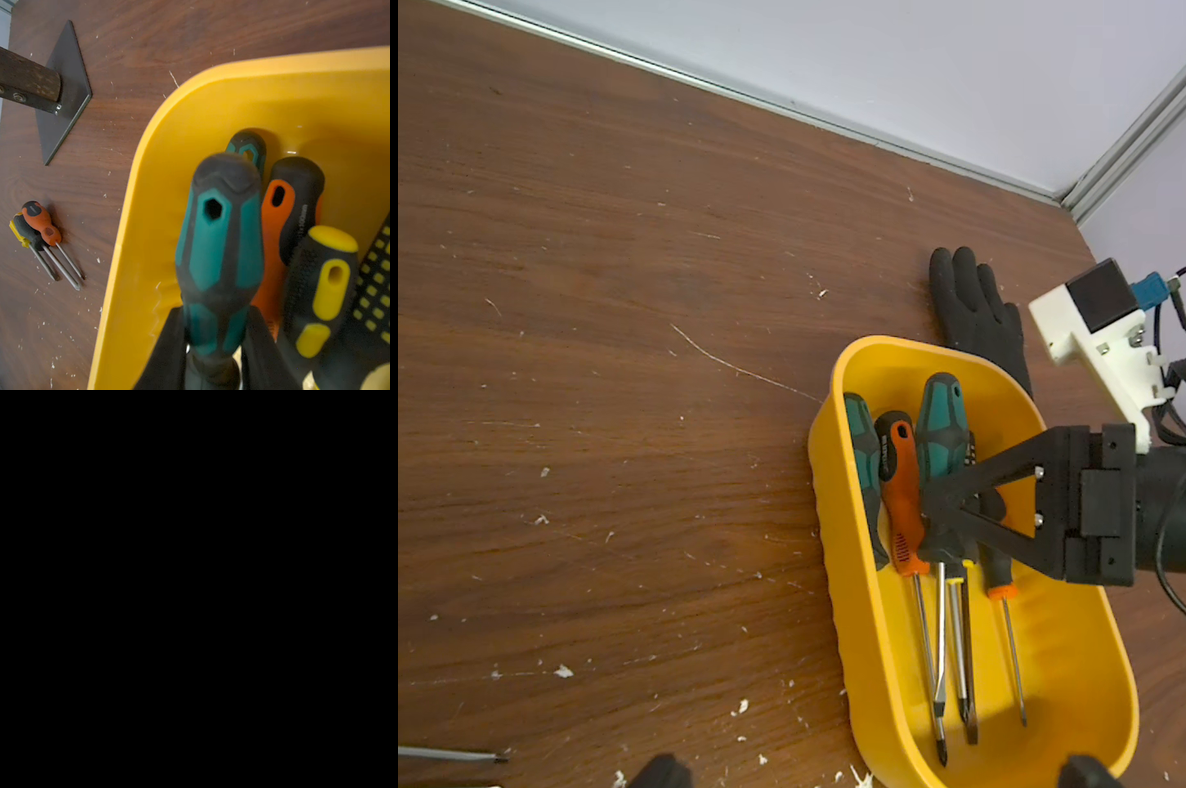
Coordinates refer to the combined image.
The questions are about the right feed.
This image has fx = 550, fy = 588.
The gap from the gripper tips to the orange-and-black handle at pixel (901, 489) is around 25.5 centimeters.
